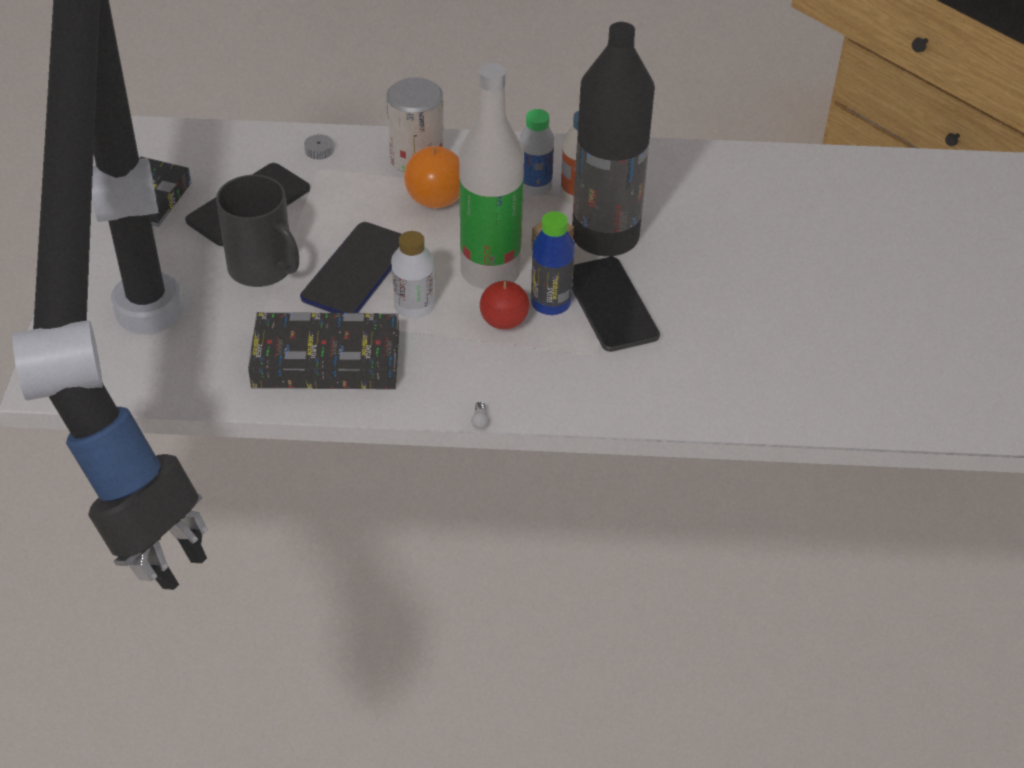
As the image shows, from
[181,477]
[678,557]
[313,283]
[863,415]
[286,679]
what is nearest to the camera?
[181,477]

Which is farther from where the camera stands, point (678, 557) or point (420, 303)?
point (678, 557)

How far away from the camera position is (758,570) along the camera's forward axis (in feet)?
8.89

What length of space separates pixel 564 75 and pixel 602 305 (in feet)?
6.22

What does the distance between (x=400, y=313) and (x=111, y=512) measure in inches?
22.10

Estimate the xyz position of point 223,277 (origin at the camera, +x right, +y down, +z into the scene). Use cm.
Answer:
(-36.0, -13.3, 193.6)

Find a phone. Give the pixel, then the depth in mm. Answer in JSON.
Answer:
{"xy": [353, 270], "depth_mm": 1936}

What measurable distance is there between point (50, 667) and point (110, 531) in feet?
4.04

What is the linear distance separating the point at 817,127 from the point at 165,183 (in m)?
1.96

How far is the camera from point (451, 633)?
102.78 inches

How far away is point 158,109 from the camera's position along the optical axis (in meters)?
3.57

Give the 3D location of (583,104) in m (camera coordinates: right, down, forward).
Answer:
(0.084, -0.330, 1.831)

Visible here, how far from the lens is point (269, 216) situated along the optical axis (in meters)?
1.85

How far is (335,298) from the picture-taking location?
190.2 cm

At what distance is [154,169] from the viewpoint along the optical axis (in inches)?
80.05

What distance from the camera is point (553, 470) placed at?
2.86 metres

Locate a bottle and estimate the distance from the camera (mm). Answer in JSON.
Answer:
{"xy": [413, 276], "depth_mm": 1841}

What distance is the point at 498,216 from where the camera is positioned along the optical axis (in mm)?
1843

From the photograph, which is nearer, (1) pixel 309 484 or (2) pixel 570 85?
(1) pixel 309 484
